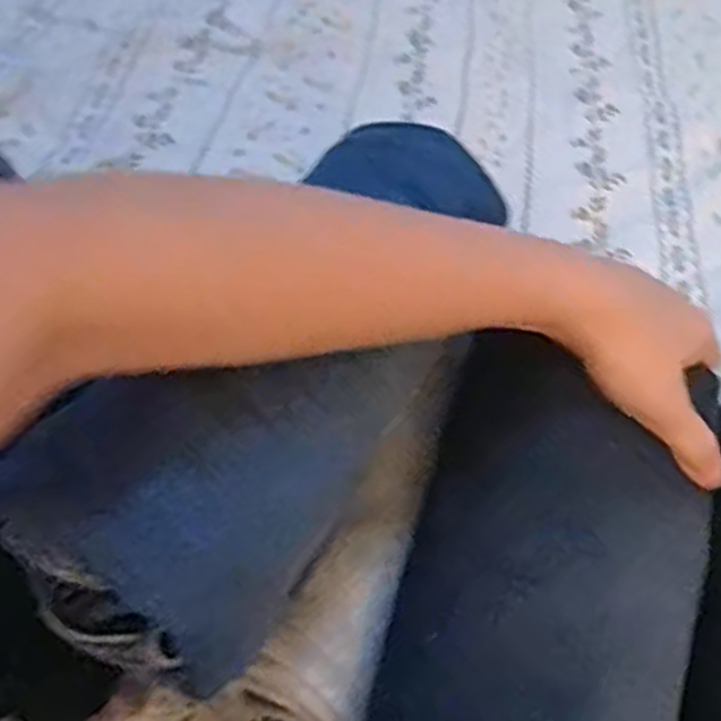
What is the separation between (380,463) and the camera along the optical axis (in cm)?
42.0

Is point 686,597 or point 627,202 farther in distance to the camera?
point 627,202

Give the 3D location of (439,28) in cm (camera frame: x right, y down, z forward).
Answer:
(7.3, -31.1, 79.8)

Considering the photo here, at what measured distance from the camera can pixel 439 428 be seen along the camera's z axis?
42.1 centimetres

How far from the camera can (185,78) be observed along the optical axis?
29.77 inches

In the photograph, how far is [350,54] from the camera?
772mm

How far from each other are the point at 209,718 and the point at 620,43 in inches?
25.18

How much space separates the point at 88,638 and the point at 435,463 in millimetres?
152

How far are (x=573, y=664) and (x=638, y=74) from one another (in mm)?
565

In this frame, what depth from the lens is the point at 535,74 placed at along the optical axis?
749mm

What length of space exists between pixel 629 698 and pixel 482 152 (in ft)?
1.471

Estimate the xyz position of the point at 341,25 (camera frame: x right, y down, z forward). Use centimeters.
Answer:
(-1.8, -31.0, 79.8)

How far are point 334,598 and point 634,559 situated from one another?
0.126 m

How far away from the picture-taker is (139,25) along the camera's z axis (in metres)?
0.804

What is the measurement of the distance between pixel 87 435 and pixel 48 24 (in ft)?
2.097

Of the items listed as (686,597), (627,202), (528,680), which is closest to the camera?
(528,680)

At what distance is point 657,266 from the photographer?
0.591 m

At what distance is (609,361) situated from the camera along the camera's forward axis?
0.369m

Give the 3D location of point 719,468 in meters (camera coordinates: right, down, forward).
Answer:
(0.169, 0.051, 0.408)

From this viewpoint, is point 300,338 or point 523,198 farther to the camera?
point 523,198

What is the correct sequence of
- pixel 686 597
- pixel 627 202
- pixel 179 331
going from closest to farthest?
pixel 179 331, pixel 686 597, pixel 627 202

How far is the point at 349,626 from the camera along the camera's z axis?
388 mm
